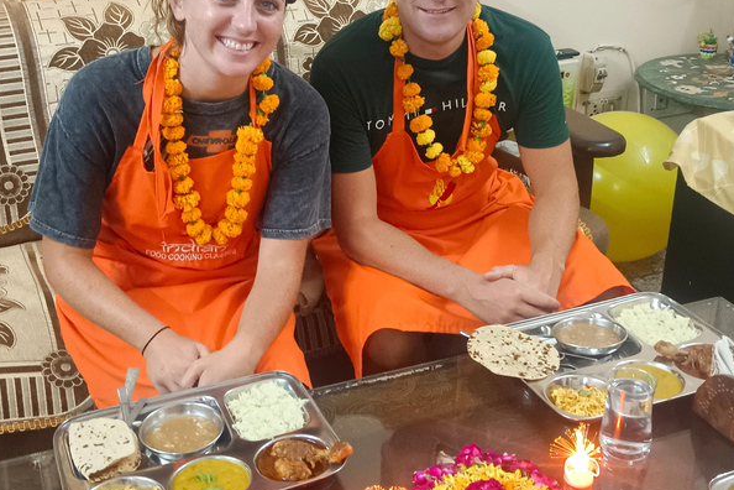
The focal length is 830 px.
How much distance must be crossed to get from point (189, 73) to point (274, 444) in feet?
2.40

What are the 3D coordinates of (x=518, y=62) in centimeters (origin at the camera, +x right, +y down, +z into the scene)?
(35, -43, 195)

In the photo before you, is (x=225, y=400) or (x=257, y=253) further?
(x=257, y=253)

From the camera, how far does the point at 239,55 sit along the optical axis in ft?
4.92

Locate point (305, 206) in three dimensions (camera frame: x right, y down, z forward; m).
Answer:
(-0.13, -0.08, 1.71)

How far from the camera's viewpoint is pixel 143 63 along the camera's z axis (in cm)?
162

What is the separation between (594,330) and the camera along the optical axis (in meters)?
1.64

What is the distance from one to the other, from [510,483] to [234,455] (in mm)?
426

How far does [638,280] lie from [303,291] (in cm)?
155

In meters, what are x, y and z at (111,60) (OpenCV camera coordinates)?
(-0.51, -0.37, 1.63)

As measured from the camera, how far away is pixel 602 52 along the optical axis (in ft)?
11.8

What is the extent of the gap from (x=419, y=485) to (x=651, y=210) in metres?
2.01

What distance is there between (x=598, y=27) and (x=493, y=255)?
1926 mm

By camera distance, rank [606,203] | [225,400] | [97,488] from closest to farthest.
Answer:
[97,488] < [225,400] < [606,203]

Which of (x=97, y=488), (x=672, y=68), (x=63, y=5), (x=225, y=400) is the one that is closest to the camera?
(x=97, y=488)

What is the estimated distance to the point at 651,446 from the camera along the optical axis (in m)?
1.37

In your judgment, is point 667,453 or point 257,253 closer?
point 667,453

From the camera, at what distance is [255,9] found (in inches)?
58.4

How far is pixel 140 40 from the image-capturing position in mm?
2215

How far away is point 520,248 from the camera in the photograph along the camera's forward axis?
202 centimetres

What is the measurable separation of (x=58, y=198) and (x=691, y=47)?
10.3 ft

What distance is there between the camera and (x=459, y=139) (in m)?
2.00

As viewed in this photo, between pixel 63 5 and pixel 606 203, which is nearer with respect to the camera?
pixel 63 5
